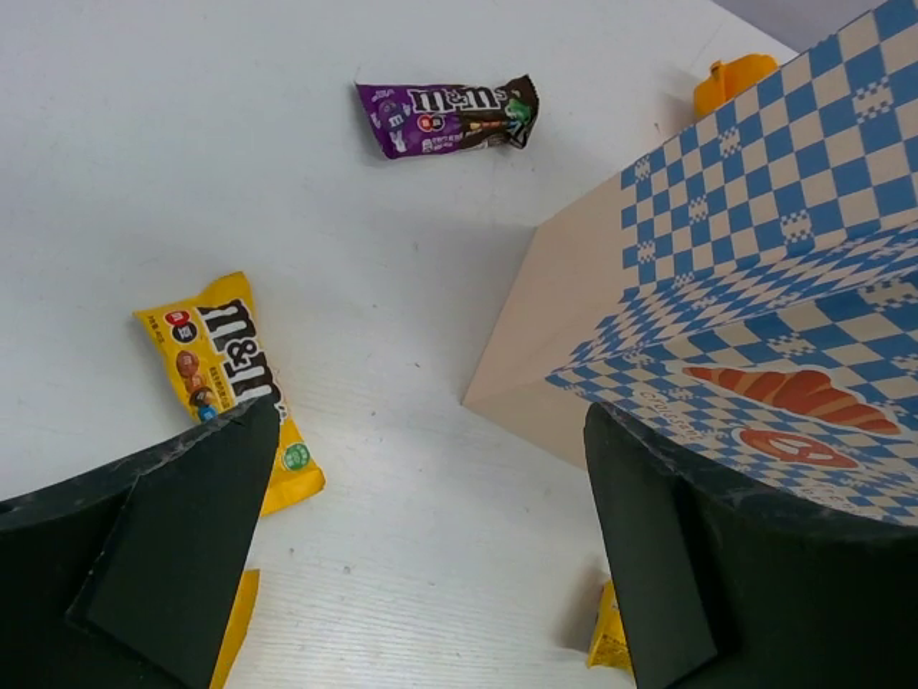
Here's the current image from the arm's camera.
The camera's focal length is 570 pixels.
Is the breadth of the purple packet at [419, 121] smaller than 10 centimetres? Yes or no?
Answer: Yes.
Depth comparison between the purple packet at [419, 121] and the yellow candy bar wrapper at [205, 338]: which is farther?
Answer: purple packet
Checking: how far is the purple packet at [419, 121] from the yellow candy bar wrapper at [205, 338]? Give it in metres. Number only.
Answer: 0.201
